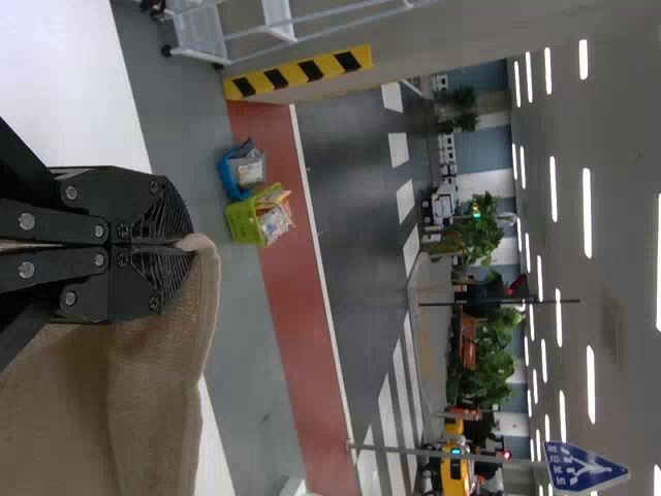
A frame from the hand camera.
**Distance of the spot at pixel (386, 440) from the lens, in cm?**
~468.4 cm

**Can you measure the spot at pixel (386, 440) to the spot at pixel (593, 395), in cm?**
~348.7 cm

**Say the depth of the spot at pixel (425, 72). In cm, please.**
~238.9 cm

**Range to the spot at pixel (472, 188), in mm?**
~13902 mm

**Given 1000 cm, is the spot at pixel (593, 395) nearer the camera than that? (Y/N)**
Y

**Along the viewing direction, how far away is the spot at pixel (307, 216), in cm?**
~307.5 cm

